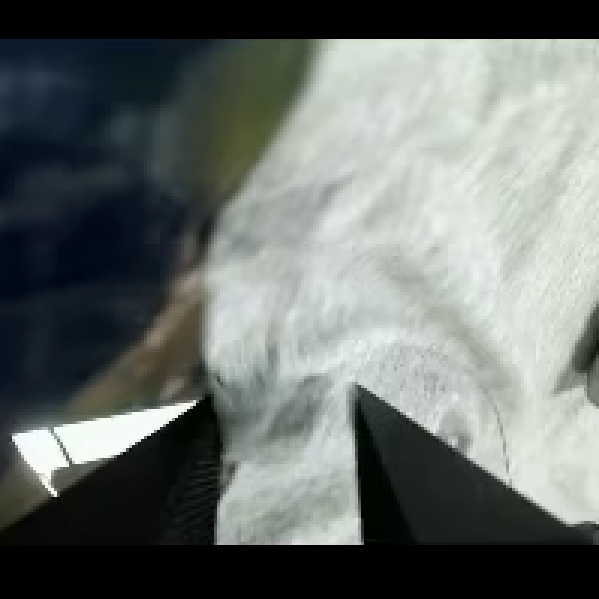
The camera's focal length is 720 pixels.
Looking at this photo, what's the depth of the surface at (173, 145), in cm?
roughly 13.8 cm

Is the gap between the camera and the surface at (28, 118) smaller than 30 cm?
yes

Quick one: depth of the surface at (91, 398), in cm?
roughly 15.8 cm

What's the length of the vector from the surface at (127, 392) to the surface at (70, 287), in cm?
roughly 3.2 cm

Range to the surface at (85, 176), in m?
roughly 0.132 m

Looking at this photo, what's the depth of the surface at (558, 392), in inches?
roughly 11.3 in

